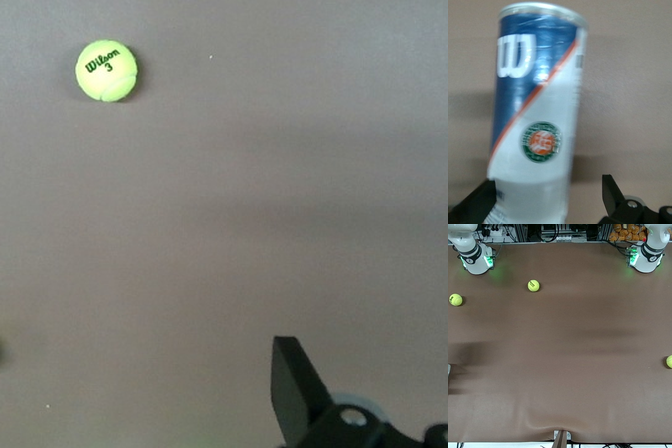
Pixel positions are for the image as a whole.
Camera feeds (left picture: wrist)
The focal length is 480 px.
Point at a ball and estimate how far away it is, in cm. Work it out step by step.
Location: (106, 70)
Edge pixels: (75, 70), (139, 70)
Span in pixels = 139 - 75 = 64 px
Actual span: about 7.0 cm
Depth = focal length * actual span / span in pixels = 480 * 7.0 / 64 = 52.5 cm
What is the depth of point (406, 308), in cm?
64.0
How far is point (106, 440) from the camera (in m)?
0.69
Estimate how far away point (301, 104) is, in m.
0.58
